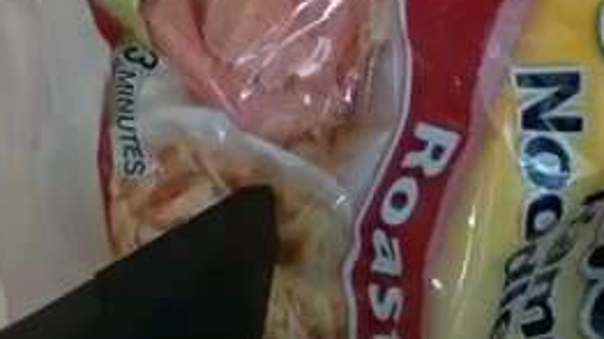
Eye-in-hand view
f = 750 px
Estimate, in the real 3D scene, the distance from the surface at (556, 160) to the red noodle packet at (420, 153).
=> 1.7 cm.
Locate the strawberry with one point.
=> Not in frame.
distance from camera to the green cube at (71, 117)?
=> Not in view.
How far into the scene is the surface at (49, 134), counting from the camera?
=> 14.4 cm.
